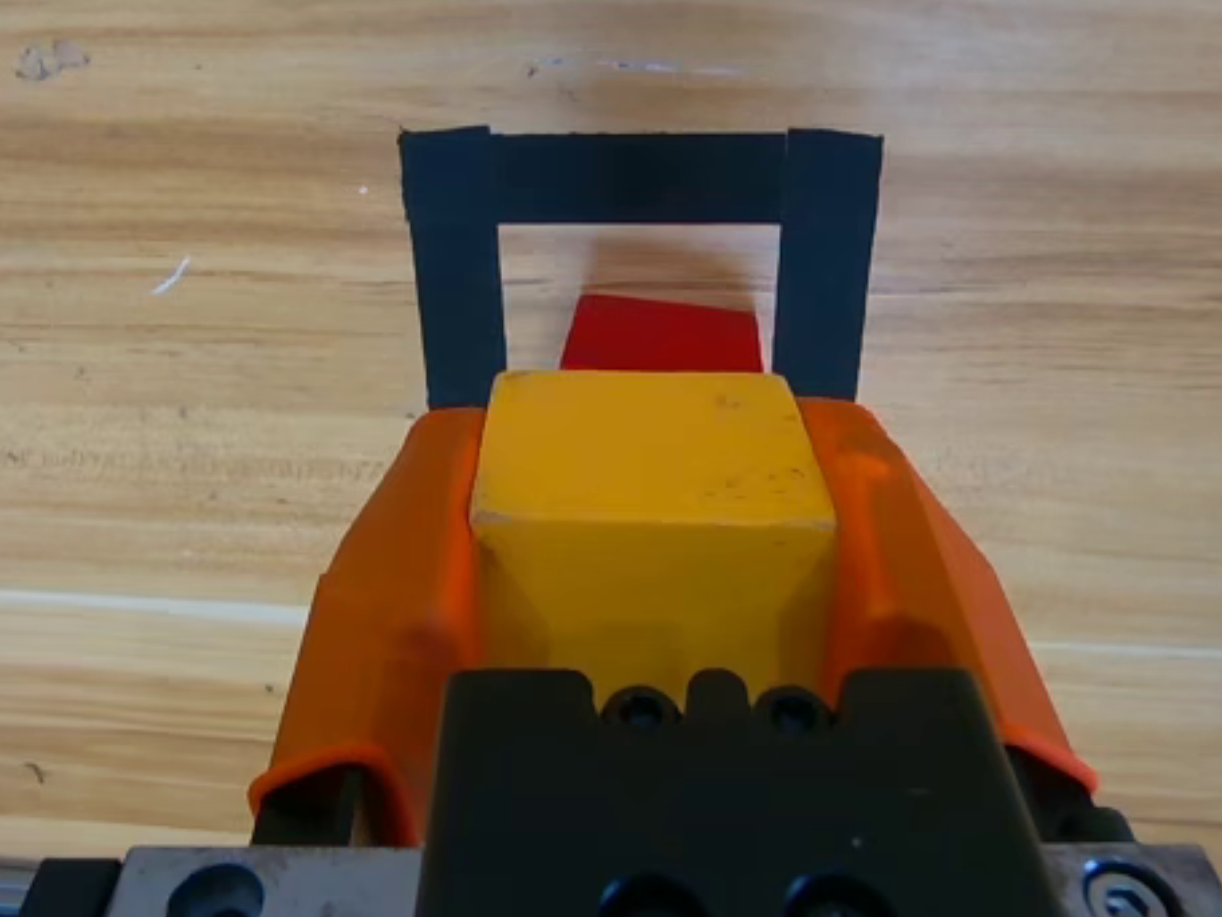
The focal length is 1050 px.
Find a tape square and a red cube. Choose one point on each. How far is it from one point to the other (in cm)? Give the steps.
Tape square: pixel (451, 266), depth: about 23.9 cm
Red cube: pixel (665, 333), depth: about 22.8 cm
Gap across the image: about 5.0 cm
Depth gap = 23.9 - 22.8 = 1.1 cm
Straight-line distance = sqrt(gap across the image^2 + depth gap^2) = sqrt(5.0^2 + 1.1^2) = 5.1 cm
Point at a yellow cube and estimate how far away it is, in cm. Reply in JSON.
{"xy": [652, 494], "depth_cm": 11.8}
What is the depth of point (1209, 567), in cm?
25.5
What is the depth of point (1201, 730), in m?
0.28
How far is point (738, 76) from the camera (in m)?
0.21
